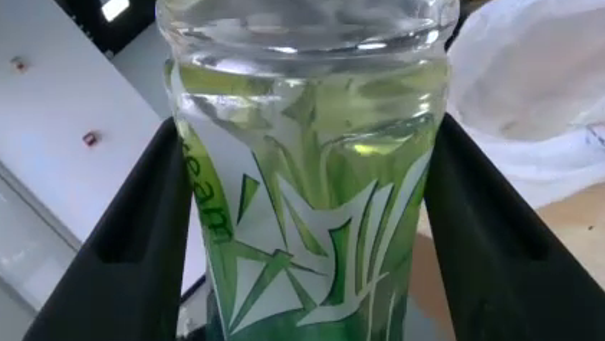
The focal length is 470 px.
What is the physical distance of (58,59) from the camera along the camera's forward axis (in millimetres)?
3157

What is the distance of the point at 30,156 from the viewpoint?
10.390 feet

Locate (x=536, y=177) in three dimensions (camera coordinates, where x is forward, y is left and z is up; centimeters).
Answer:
(45.8, -22.1, -0.6)

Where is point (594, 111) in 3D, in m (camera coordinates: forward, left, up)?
(0.518, -0.312, 0.064)

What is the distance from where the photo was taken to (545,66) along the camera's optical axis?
2.012 feet

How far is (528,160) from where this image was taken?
48.1cm

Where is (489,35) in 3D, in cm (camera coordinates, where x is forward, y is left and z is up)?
(59.5, -23.5, 17.1)

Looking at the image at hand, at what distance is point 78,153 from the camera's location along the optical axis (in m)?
3.251

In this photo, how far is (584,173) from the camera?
0.419 metres

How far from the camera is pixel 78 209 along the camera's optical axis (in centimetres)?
327.6

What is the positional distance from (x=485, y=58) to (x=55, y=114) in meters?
3.254

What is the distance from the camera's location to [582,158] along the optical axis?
436 millimetres

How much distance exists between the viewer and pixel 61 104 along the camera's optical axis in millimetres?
3187

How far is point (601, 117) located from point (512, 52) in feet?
0.486
